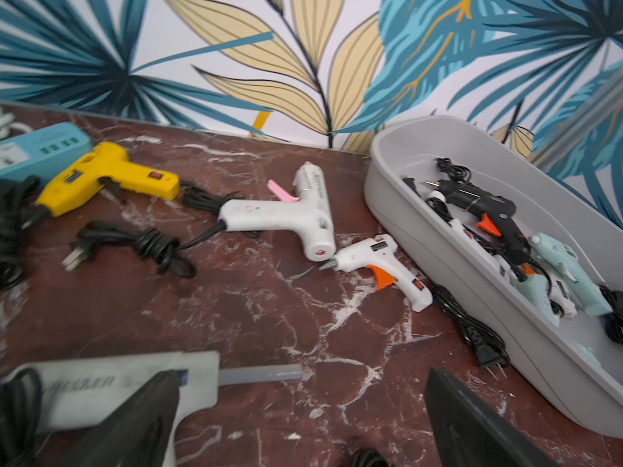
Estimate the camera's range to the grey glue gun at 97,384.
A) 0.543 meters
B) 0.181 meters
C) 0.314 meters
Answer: B)
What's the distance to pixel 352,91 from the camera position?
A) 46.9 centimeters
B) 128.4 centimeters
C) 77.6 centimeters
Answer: A)
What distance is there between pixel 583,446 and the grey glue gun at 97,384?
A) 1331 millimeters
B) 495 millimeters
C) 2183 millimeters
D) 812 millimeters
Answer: B)
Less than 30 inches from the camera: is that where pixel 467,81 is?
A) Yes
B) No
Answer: A)
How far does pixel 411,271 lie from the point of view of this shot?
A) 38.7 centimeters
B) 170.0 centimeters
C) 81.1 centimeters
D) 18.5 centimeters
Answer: A)
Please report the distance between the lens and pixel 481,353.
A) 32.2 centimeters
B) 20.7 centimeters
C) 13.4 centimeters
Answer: A)
